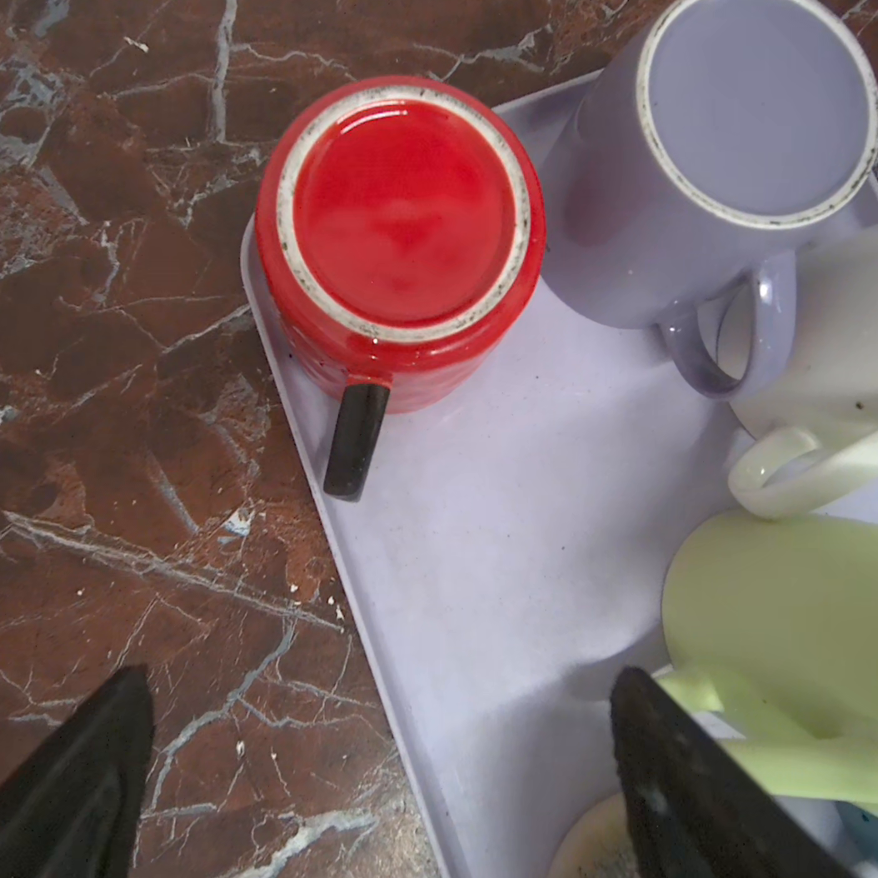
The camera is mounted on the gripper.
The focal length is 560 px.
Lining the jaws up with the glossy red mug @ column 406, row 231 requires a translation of 0.7 centimetres right and 5.3 centimetres up.
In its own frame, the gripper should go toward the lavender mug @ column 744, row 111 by 10.6 centimetres right and 8.1 centimetres up.
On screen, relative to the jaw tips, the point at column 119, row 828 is lower.
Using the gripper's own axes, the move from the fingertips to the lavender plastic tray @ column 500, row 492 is 4.8 centimetres right, 5.3 centimetres down and 12.5 centimetres forward.
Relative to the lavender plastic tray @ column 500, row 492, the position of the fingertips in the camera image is lower.
